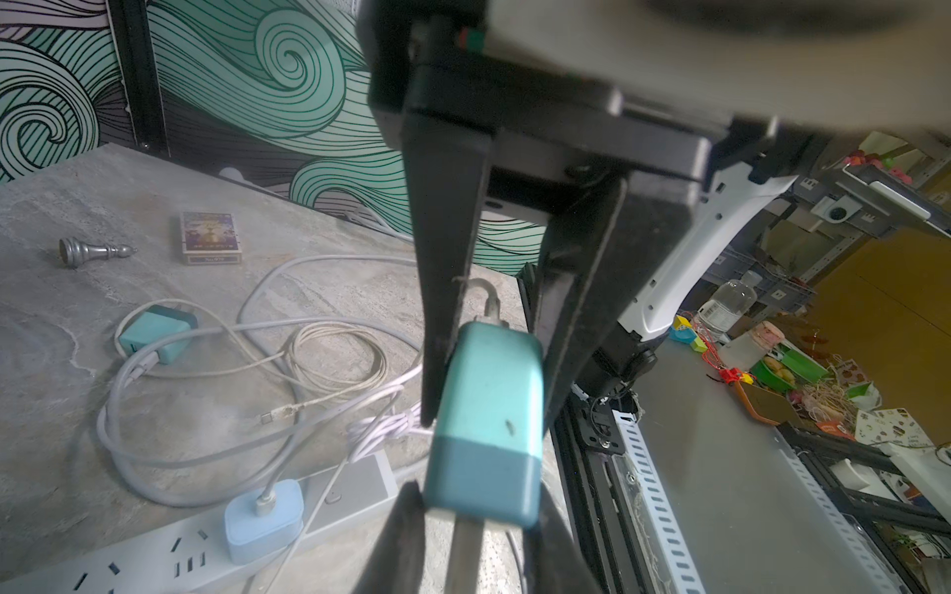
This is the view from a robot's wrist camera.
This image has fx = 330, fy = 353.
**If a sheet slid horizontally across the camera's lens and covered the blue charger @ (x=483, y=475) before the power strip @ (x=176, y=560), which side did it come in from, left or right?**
Right.

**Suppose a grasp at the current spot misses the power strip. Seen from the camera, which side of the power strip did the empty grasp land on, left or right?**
Right.

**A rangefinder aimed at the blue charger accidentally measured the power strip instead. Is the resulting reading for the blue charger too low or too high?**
Too high.

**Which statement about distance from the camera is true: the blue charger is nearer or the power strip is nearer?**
The blue charger is nearer.

